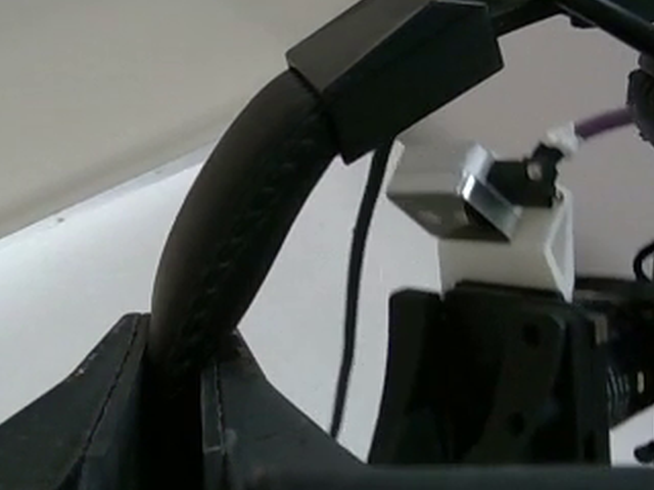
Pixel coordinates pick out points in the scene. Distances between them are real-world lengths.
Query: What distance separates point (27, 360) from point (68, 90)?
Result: 24.2 cm
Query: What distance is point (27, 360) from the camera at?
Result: 67.4 cm
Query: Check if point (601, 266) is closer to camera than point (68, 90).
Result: No
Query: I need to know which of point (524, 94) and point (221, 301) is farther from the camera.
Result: Point (524, 94)
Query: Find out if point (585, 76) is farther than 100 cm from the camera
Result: No
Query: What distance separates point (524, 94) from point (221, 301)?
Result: 85.6 cm
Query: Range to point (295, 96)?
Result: 10.9 cm
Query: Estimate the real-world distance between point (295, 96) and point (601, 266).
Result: 88.3 cm
